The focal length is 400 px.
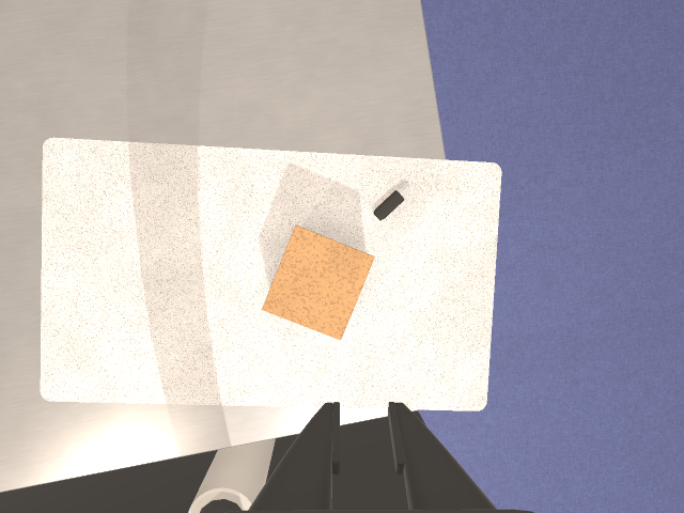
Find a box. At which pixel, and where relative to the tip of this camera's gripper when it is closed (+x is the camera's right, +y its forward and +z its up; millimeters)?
(317,282), offset (-35, 290, 28)

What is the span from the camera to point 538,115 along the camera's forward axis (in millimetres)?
1212

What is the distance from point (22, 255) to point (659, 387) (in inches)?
65.65

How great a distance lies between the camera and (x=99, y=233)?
1.691 feet

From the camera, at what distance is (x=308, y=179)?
52.5 centimetres

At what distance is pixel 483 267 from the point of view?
0.544 metres

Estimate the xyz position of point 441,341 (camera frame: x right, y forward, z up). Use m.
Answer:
(0.136, 0.546, -0.116)

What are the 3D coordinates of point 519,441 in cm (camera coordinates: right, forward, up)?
(56.1, 126.2, -58.4)

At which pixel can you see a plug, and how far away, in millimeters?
[391, 202], 521 millimeters

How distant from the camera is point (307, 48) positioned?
1.697 feet

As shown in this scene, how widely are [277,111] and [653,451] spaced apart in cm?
155.9

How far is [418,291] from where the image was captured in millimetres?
541

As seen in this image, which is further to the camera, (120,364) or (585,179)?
(585,179)

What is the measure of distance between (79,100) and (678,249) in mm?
1586

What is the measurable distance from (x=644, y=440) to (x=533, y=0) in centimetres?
141.5

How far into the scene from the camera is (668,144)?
1.238 m

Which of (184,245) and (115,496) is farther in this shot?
(115,496)

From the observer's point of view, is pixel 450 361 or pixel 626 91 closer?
pixel 450 361

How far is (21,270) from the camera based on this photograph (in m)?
0.513
